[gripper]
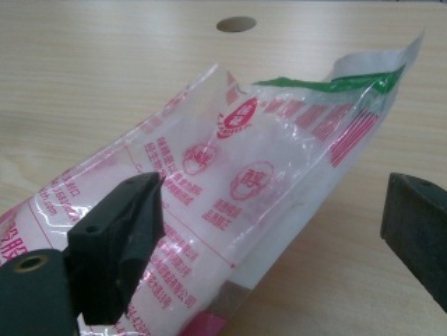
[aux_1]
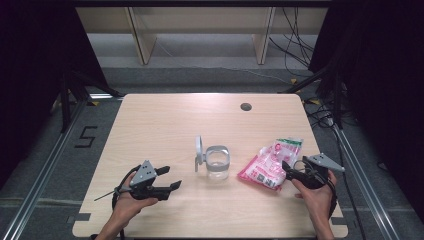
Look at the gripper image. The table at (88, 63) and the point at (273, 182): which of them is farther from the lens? The table at (88, 63).
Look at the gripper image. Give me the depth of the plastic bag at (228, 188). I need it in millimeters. 124 millimeters.
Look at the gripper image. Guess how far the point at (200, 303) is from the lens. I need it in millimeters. 95 millimeters.
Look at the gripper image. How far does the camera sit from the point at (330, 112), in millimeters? 122 millimeters.
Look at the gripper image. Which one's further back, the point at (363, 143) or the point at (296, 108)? The point at (296, 108).
